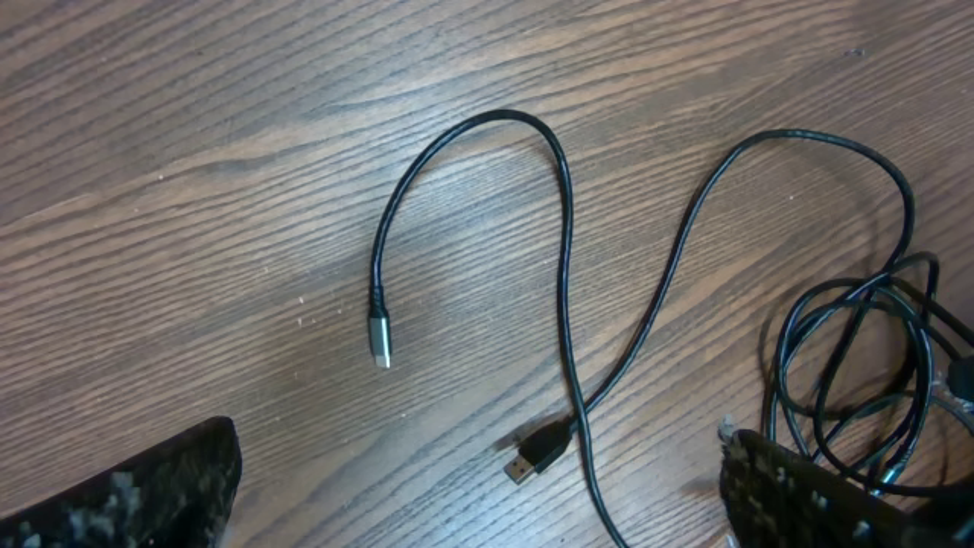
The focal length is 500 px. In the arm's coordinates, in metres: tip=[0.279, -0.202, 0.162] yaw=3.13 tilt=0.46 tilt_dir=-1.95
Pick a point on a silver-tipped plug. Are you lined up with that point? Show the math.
Silver-tipped plug: pixel (381, 340)
Where the gripper would land: (430, 329)
Gap right in the image ≈ -0.025 m
Gap up in the image ≈ -0.004 m
Image right, in the arm's axes = (cos(yaw), sin(yaw)) = (cos(3.13), sin(3.13)) = (-1.000, 0.012)
Image up, in the arm's axes = (-sin(yaw), cos(yaw)) = (-0.012, -1.000)
Move = gap right * image right + gap up * image up = -0.025 * (-1.000, 0.012) + (-0.004) * (-0.012, -1.000) = (0.025, 0.004) m
New position = tip + move = (0.279, -0.202) + (0.025, 0.004) = (0.304, -0.198) m
Distance to move = sqrt(0.025^2 + 0.004^2) = 0.025 m
Lined up (within 0.02 m)? 0.025 >= 0.02, so no
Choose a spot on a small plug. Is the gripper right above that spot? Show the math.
Small plug: pixel (542, 446)
Where the gripper would land: (430, 329)
Gap right in the image ≈ 0.063 m
Gap up in the image ≈ -0.065 m
Image right, in the arm's axes = (cos(yaw), sin(yaw)) = (cos(3.13), sin(3.13)) = (-1.000, 0.012)
Image up, in the arm's axes = (-sin(yaw), cos(yaw)) = (-0.012, -1.000)
Move = gap right * image right + gap up * image up = 0.063 * (-1.000, 0.012) + (-0.065) * (-0.012, -1.000) = (-0.062, 0.066) m
New position = tip + move = (0.279, -0.202) + (-0.062, 0.066) = (0.217, -0.136) m
Distance to move = sqrt((-0.062)^2 + 0.066^2) = 0.091 m
Lined up (within 0.02 m)? 0.091 >= 0.02, so no
